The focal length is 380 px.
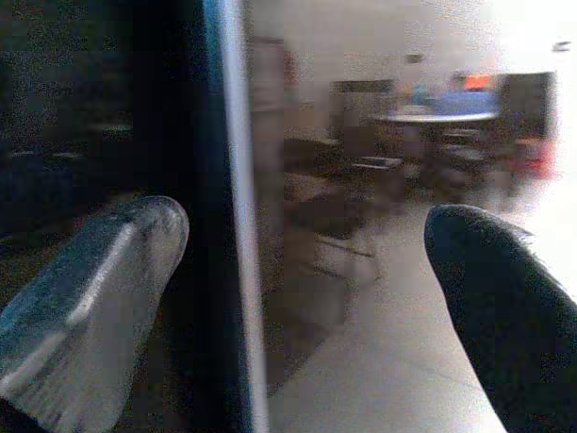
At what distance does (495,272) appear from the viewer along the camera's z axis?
0.070 meters

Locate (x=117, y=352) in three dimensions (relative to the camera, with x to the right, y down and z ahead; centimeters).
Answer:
(-2.9, 2.3, 6.5)

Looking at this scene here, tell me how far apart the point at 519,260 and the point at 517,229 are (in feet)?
0.040

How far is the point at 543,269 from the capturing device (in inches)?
2.59

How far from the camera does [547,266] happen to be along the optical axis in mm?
66

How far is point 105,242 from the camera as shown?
0.220ft

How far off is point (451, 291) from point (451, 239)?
1.2 centimetres

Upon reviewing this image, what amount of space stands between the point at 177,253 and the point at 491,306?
2.76 inches

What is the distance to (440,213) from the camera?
105mm

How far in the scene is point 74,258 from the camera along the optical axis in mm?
64

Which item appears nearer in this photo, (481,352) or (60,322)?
(60,322)

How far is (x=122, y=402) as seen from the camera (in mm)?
69

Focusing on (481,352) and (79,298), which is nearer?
(79,298)

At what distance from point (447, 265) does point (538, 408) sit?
0.033 m

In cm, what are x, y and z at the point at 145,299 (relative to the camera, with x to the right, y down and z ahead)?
(-2.8, 1.6, 7.5)

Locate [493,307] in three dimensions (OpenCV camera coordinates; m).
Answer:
(0.038, 0.017, 0.071)

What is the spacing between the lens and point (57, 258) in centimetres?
6.6

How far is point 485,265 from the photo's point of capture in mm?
73

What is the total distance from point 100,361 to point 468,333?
7.2 centimetres

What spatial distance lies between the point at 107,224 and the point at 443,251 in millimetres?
76
